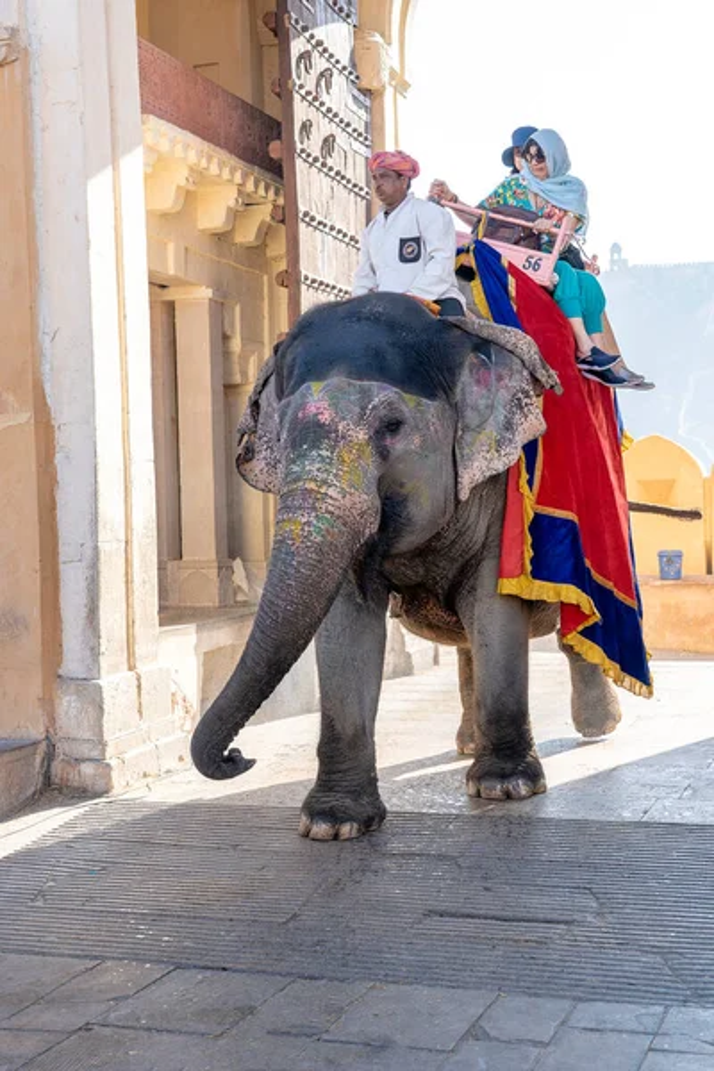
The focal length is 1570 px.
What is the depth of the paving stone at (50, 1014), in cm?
350.4
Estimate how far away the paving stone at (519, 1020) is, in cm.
334.8
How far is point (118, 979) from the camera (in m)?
3.752
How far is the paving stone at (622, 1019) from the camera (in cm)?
332.8
